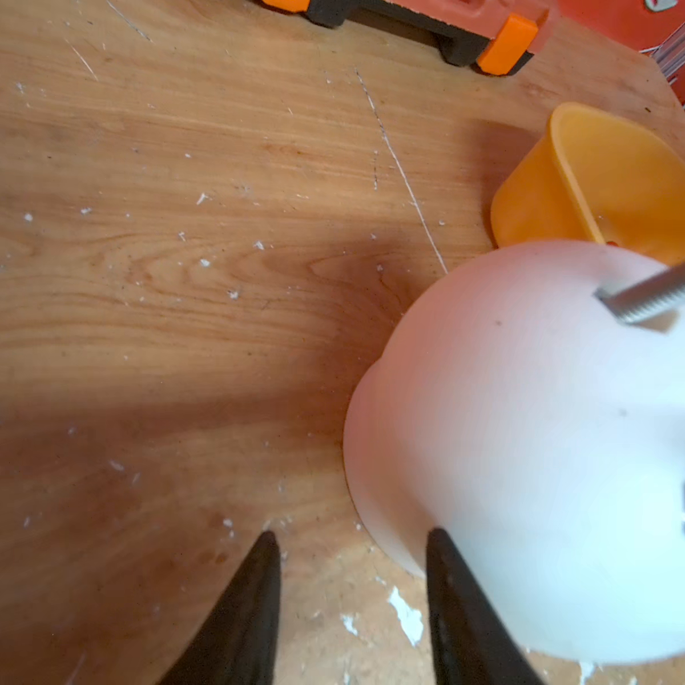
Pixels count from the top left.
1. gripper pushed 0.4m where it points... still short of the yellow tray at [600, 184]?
No.
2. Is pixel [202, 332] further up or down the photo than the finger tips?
Up.
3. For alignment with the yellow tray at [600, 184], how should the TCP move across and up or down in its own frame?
19.0cm to the right / 5.0cm up.
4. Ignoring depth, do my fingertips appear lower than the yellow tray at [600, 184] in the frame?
Yes.
